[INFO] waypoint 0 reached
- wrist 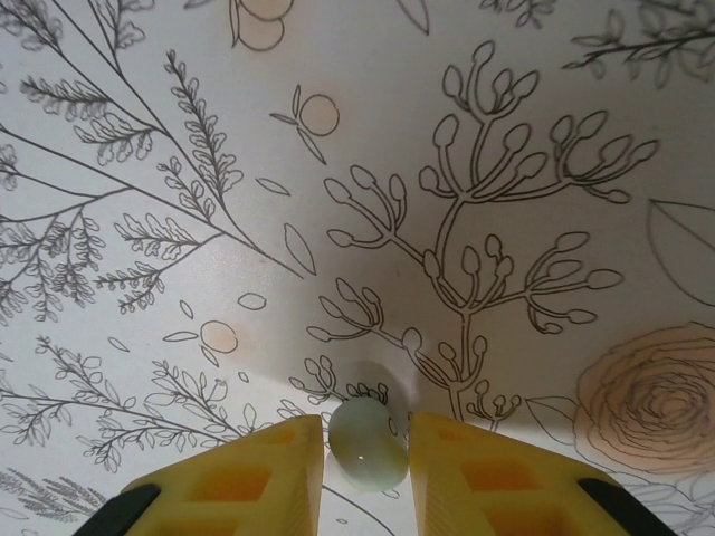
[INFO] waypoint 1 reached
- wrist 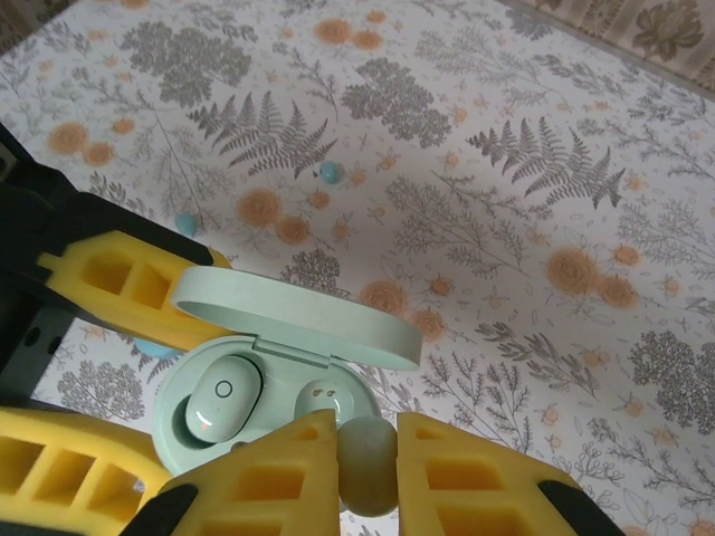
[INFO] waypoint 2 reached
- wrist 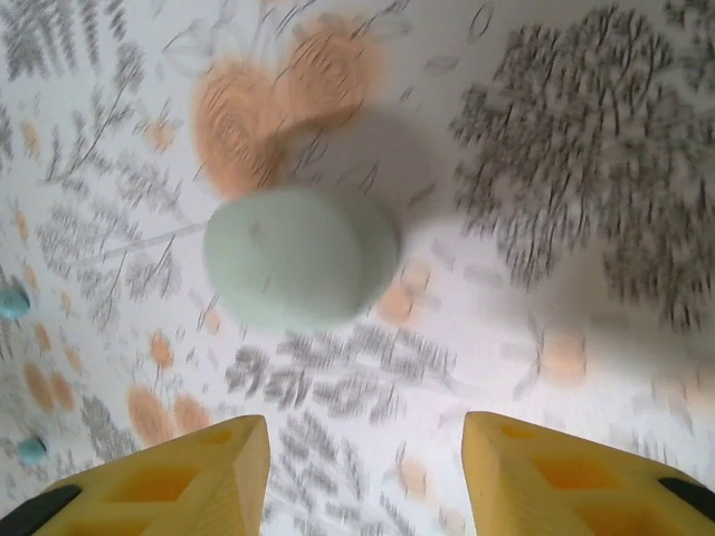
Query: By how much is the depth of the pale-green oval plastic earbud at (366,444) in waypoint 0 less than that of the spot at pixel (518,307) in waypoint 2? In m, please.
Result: 0.020 m
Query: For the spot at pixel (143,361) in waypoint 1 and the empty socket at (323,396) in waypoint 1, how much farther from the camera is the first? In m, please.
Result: 0.238 m
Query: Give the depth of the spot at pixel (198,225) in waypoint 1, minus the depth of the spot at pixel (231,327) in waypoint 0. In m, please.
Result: 0.306 m
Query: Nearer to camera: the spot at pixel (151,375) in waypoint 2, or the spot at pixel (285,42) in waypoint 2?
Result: the spot at pixel (285,42) in waypoint 2
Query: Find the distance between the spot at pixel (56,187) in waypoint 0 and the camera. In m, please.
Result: 0.089 m
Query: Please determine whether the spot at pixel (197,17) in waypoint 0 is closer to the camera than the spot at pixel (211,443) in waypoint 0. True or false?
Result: true
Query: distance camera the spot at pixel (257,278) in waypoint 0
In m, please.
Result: 0.091 m
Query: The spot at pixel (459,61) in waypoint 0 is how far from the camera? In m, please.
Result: 0.067 m
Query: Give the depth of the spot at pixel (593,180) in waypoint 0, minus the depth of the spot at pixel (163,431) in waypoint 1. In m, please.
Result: -0.034 m
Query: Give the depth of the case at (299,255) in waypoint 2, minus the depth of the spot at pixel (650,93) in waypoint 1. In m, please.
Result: -0.350 m
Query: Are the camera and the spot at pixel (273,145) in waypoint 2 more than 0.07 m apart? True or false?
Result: true
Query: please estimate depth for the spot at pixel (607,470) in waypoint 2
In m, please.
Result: 0.066 m
